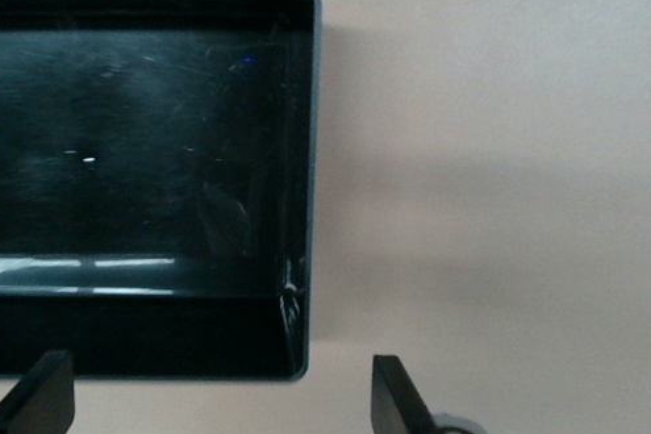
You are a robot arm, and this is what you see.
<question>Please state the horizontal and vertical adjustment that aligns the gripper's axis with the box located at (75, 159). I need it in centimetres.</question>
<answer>12.7 centimetres to the left, then 5.1 centimetres up</answer>
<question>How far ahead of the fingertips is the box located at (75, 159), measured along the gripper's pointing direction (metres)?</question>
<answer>~0.228 metres</answer>
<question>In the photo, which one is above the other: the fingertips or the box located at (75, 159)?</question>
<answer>the box located at (75, 159)</answer>
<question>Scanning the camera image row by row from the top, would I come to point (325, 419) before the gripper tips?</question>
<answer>no</answer>
